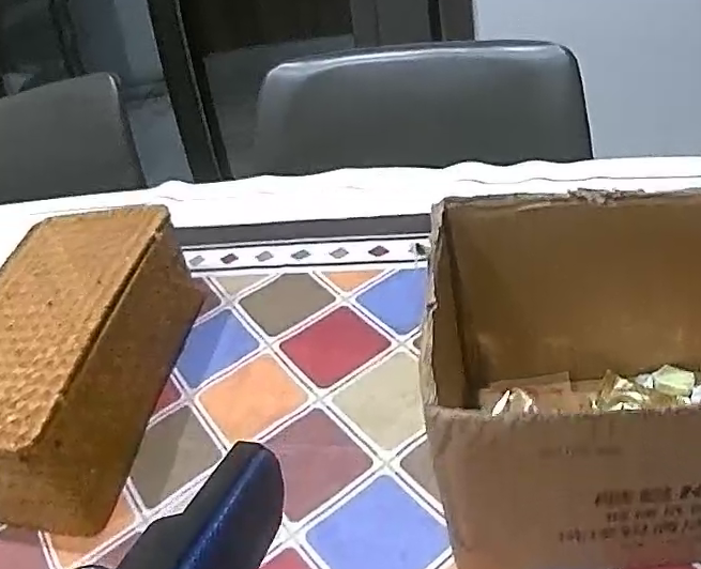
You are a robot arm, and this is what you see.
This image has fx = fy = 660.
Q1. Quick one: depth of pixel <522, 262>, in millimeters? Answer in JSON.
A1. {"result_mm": 352}

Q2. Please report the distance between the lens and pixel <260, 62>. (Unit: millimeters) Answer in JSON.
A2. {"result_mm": 3199}

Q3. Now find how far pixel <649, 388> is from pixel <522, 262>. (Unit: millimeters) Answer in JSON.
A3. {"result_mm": 122}

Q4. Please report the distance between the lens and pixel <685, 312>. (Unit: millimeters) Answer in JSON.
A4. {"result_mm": 357}

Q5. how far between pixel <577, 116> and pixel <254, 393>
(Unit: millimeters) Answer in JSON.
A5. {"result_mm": 438}

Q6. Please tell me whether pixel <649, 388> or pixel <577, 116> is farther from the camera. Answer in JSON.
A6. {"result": "pixel <577, 116>"}

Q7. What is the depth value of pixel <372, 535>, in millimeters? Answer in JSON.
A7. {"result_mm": 363}

